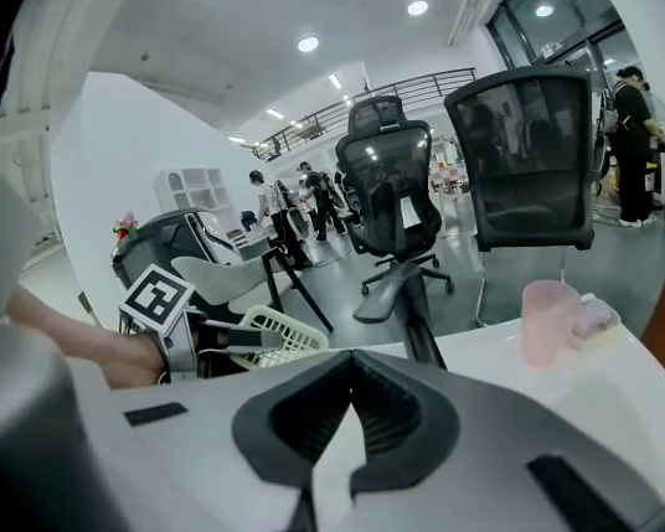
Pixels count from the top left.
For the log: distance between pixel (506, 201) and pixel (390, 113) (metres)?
0.637

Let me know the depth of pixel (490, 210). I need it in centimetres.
55.2

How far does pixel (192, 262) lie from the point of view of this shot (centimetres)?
66.9

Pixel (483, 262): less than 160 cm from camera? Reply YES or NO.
YES

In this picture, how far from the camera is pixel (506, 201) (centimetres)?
49.8

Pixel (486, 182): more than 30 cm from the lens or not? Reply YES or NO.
YES

